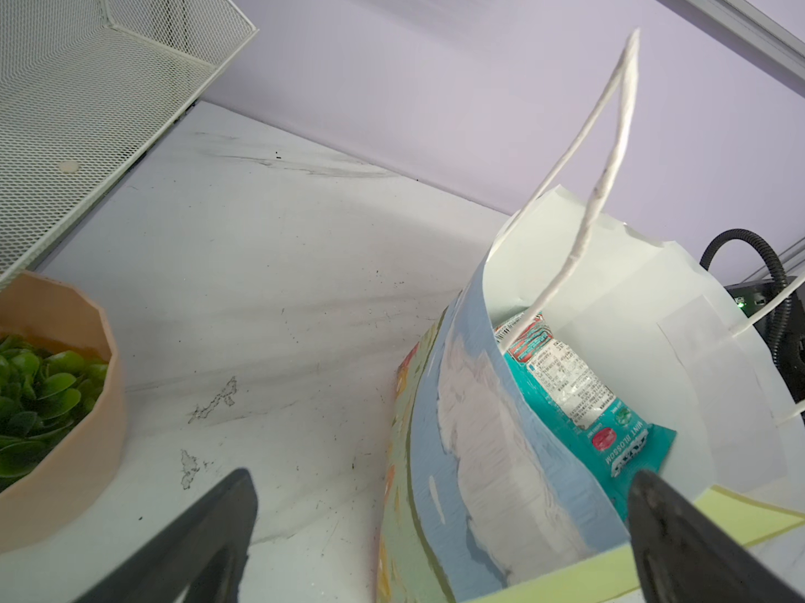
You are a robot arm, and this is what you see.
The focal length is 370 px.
Counting everything to the gripper's left as seen by the camera, is the potted plant @ (41, 413) one of the things counted?
(A) yes (B) no
(A) yes
To drag a cursor across this photo from the potted plant @ (41, 413) to the teal packet @ (573, 389), which way would you move the mouse, left or right?
(A) left (B) right
(B) right
Which side of the gripper, right or left, faces away from the teal packet @ (573, 389) in the camera image?
(A) right (B) left
(B) left
